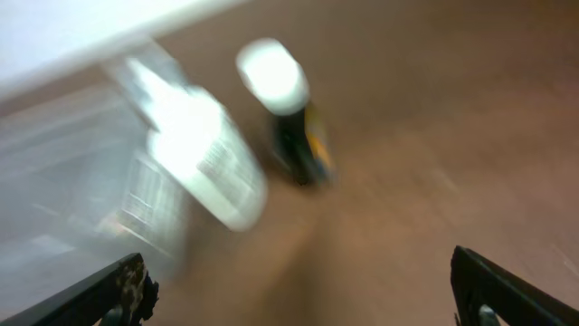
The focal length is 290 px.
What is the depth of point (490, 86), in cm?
25.5
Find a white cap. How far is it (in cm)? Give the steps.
Position in the image: (268, 67)
Endpoints: (253, 93), (294, 59)
Size in pixels = √((294 − 253)² + (93 − 59)²) = 53 px
Physical size ≈ 3.1 cm
Distance = focal length × physical size ÷ size in pixels = 290 × 3.1 ÷ 53 = 17.0 cm
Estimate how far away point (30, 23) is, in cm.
51.9
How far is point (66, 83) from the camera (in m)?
0.524
